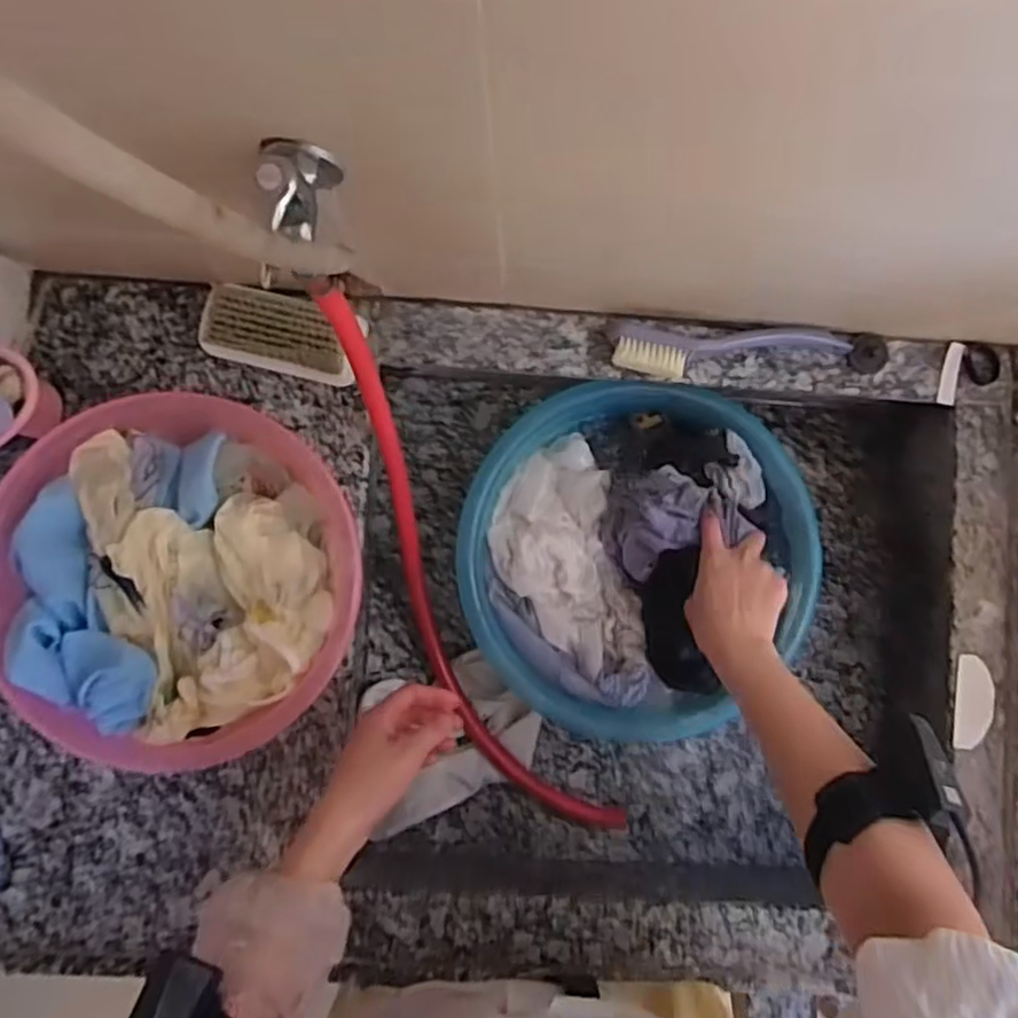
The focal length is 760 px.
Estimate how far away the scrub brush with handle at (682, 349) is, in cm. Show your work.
Edges: (609, 337), (853, 348)
Actual size across the line of sight ~ 22.3 cm
Apparent size = sqrt((853 - 609)**2 + (348 - 337)**2) = 244 px
Distance = focal length * actual size / apparent size = 760 * 22.3 / 244 = 69.5 cm
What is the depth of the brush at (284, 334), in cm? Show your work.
Edges: (197, 330), (350, 367)
Actual size across the line of sight ~ 13.9 cm
Apparent size = sqrt((350 - 197)**2 + (367 - 330)**2) = 157 px
Distance = focal length * actual size / apparent size = 760 * 13.9 / 157 = 67.3 cm
